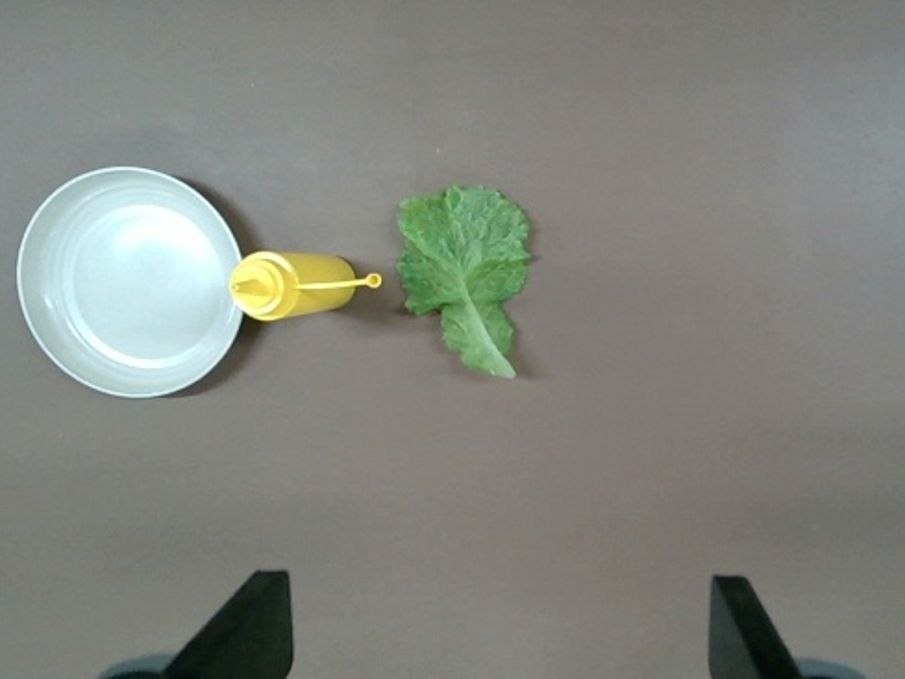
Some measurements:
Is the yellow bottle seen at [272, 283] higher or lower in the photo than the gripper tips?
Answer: higher
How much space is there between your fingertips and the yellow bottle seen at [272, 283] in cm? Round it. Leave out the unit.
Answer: 37
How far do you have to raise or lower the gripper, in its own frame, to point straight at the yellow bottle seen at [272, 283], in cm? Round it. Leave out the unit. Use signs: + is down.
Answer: -6
